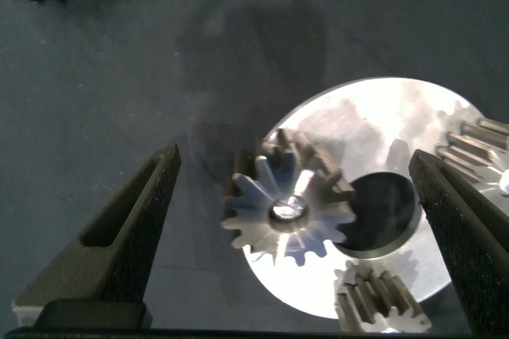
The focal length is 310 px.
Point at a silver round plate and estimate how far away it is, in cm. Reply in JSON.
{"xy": [377, 118], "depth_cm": 13.7}
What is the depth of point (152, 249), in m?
0.097
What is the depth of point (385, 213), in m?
0.164
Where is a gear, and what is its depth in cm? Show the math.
Position in the image: (377, 307)
Edge pixels: (335, 296), (412, 297)
Size in the image = sqrt((412 - 335)^2 + (297 - 296)^2) = 77 px
Physical size ≈ 4.0 cm
Depth = focal length * physical size / size in the image = 310 * 4.0 / 77 = 16.1 cm
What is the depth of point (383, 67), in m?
0.139
